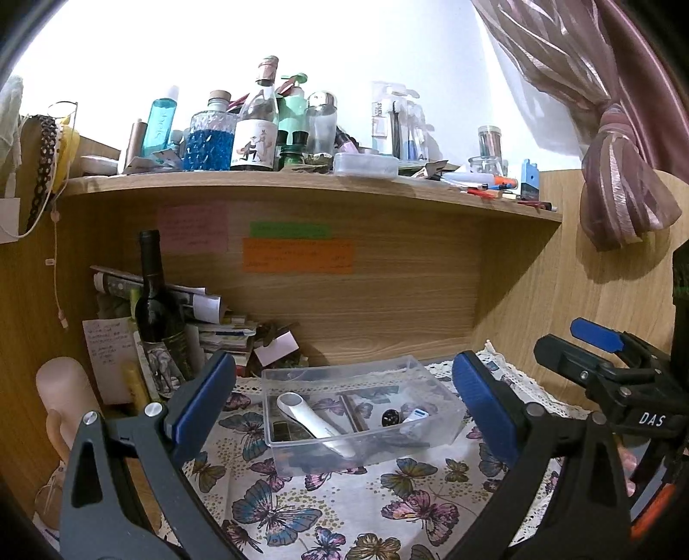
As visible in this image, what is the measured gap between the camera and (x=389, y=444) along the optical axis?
0.903 ft

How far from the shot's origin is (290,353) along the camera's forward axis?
1.508 ft

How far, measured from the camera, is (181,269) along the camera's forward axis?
422 mm

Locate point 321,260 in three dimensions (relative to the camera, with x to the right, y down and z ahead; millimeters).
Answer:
(-42, -33, 484)

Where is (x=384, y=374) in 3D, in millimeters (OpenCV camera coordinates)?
(75, 181, 477)

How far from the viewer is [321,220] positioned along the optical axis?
1.531 ft

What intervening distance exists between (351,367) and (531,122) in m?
0.639

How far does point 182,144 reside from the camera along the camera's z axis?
320 mm

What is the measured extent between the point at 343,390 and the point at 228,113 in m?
0.461

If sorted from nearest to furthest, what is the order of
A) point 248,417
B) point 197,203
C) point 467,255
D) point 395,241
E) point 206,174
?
point 206,174, point 248,417, point 197,203, point 395,241, point 467,255

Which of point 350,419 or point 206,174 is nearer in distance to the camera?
point 206,174

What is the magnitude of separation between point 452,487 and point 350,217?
46.1 cm

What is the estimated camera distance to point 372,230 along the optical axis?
19.41 inches

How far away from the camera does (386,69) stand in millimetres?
435

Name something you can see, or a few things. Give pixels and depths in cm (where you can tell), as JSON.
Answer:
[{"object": "pale pink cylinder", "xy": [65, 388]}, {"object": "butterfly cloth", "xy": [345, 508]}, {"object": "dark wine bottle", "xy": [155, 302], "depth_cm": 26.4}, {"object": "clear plastic box", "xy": [424, 424]}, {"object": "curtain", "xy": [624, 194]}, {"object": "cluttered shelf", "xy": [302, 181], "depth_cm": 24.2}]

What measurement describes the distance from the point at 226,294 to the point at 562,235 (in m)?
0.616

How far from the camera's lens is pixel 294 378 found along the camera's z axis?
1.317 feet

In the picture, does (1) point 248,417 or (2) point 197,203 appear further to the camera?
(2) point 197,203
